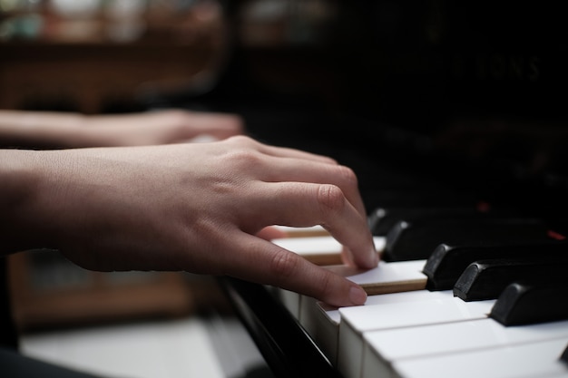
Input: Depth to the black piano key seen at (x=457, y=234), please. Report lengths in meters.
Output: Roughly 0.355m.
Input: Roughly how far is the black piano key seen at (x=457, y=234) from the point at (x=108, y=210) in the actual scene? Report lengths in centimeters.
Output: Roughly 14.7cm.
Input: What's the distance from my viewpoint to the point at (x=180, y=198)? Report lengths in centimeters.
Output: Roughly 31.2cm.
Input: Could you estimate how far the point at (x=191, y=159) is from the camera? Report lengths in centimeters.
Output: Roughly 33.1cm.
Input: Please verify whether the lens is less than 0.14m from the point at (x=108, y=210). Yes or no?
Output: No.
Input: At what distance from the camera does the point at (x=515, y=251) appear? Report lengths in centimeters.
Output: Roughly 33.1cm.
